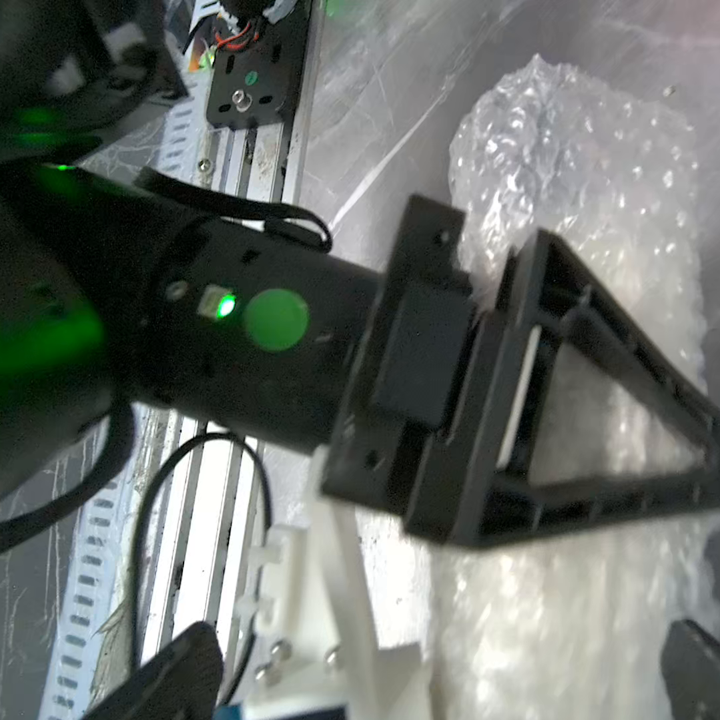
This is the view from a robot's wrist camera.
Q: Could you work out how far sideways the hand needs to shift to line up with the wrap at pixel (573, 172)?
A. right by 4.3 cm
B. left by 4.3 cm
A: A. right by 4.3 cm
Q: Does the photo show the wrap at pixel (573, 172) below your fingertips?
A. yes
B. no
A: B. no
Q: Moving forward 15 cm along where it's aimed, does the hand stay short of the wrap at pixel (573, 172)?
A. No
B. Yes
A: A. No
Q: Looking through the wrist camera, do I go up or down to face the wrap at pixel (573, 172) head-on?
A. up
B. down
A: A. up
